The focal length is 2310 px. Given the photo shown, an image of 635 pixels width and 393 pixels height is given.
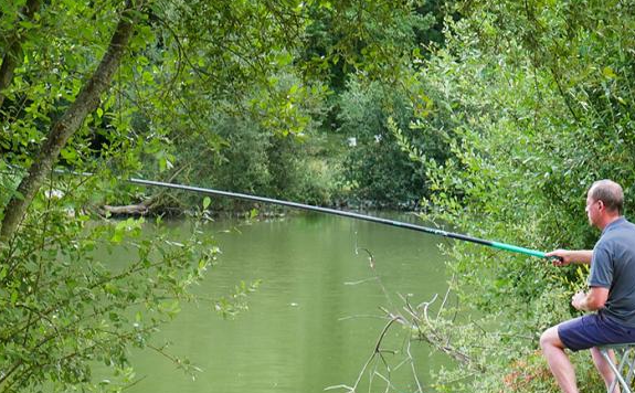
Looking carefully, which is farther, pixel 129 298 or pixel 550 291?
pixel 550 291

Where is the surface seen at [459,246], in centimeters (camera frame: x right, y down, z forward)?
(130, 46, 2106)

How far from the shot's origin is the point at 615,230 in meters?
12.0

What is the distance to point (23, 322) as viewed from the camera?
31.5ft

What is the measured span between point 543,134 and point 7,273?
11.0m

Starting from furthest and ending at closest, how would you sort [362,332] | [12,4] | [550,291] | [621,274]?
[362,332]
[550,291]
[621,274]
[12,4]

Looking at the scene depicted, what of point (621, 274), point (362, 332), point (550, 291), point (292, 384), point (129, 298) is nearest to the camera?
point (129, 298)

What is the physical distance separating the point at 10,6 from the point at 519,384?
9784 millimetres

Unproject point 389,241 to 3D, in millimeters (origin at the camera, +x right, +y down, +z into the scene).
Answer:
(1784, 1112, 57364)

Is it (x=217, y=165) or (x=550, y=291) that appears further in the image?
(x=550, y=291)

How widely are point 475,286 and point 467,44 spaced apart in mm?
2380

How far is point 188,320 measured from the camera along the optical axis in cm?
3248

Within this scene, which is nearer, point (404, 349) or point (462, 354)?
point (462, 354)

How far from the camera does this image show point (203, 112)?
12.2 metres

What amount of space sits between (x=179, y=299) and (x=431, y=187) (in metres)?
11.8

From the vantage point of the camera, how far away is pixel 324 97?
492 inches

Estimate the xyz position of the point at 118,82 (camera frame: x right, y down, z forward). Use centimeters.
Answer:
(-93, -54, 1083)

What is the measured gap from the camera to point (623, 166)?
18523mm

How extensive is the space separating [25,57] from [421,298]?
2720cm

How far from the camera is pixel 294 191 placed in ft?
235

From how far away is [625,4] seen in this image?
10708 mm

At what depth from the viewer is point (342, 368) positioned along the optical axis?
2697 centimetres

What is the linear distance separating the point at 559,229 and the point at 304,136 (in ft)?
23.7
